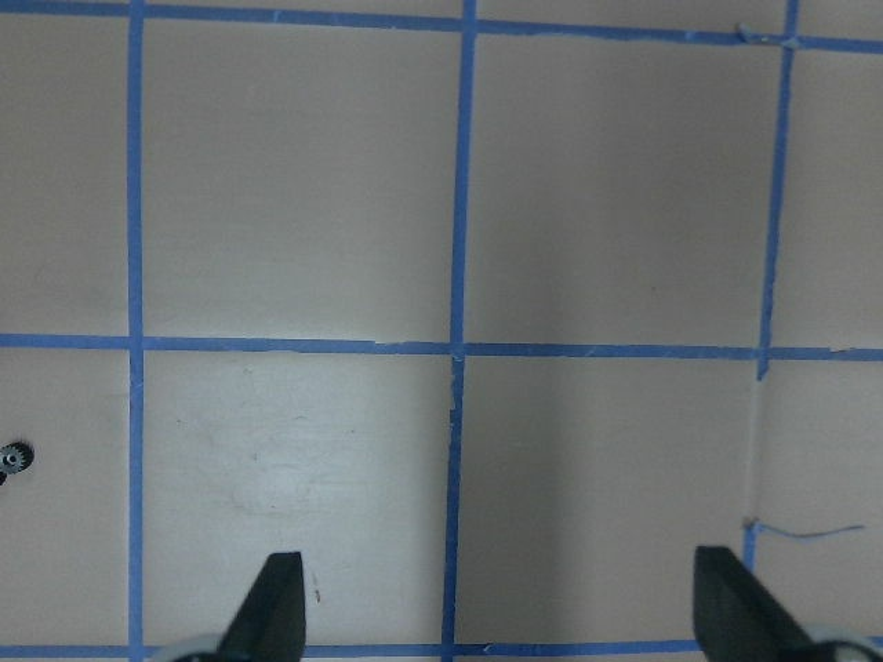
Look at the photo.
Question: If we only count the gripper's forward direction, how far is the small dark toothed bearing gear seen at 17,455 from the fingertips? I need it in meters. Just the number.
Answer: 0.299

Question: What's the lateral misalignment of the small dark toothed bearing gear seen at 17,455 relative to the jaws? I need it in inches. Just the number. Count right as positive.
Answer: -12.9

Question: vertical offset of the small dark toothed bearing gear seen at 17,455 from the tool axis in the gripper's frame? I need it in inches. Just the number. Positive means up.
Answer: -2.6

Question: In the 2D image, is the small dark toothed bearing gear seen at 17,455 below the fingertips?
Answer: no

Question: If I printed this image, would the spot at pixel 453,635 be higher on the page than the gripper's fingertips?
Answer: no

